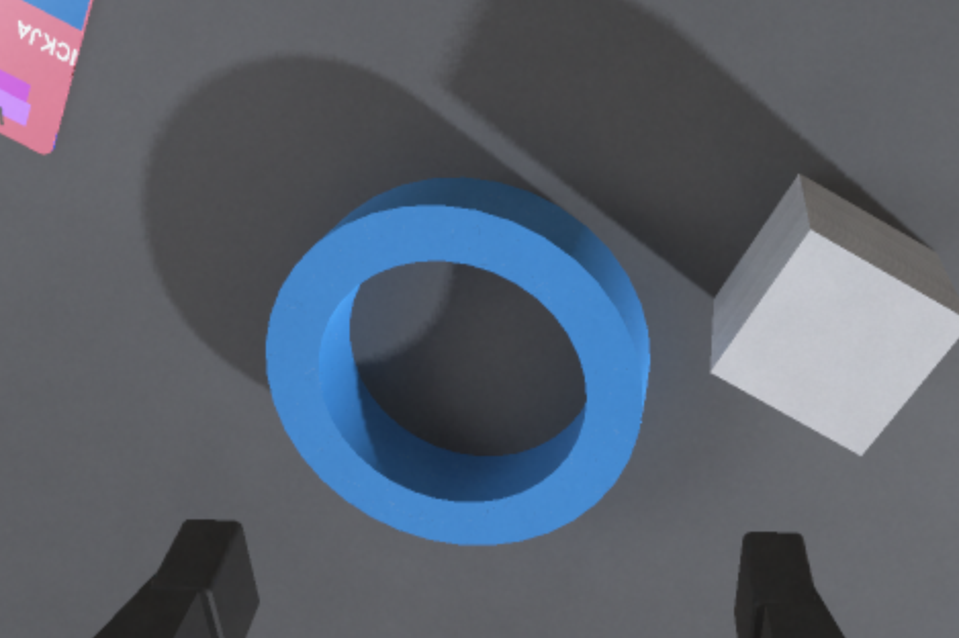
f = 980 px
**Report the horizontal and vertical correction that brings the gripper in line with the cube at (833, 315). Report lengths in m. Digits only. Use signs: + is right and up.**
(0.070, 0.002)

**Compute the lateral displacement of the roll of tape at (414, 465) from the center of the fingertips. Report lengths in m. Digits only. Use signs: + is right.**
-0.040

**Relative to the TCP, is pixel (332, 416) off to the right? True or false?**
False

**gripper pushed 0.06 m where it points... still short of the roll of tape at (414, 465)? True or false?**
True

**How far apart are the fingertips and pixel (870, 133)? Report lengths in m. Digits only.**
0.151

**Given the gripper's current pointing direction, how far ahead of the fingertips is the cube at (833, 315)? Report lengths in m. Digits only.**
0.076

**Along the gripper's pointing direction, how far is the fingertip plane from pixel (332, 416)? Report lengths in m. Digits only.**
0.105

